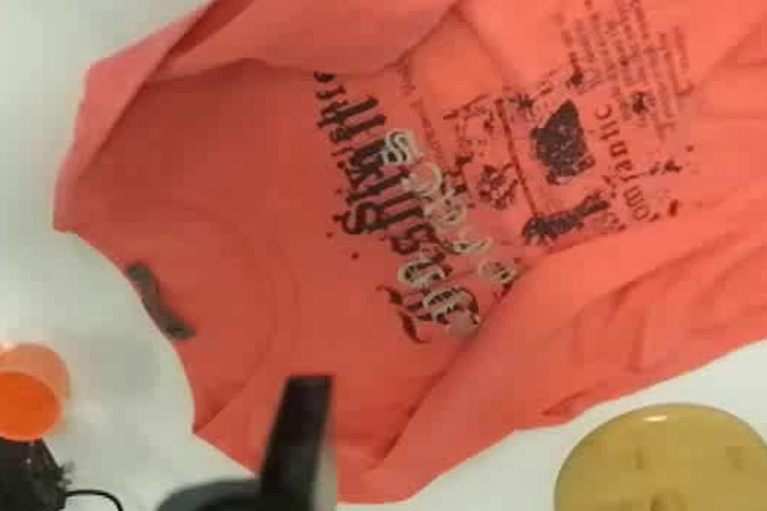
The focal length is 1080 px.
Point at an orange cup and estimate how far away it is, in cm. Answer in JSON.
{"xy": [18, 370], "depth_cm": 71.4}
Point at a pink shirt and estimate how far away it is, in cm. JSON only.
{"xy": [561, 142], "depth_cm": 66.9}
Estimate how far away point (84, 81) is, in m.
0.650
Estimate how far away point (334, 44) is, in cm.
60.9
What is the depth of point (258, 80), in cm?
64.2
